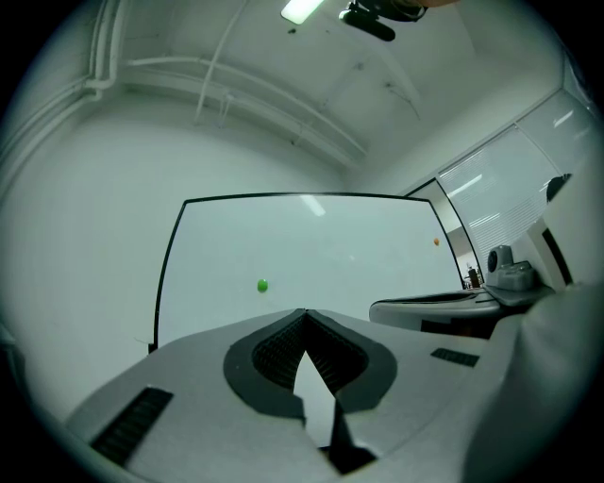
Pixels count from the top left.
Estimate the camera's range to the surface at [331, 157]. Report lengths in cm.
240.6 centimeters

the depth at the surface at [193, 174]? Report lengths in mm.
968 millimeters

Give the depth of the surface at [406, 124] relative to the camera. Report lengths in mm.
1519 millimeters

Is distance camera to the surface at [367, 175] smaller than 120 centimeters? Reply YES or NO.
NO

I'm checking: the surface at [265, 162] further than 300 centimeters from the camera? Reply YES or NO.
NO

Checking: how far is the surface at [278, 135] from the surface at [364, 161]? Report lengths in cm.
153.6 centimeters

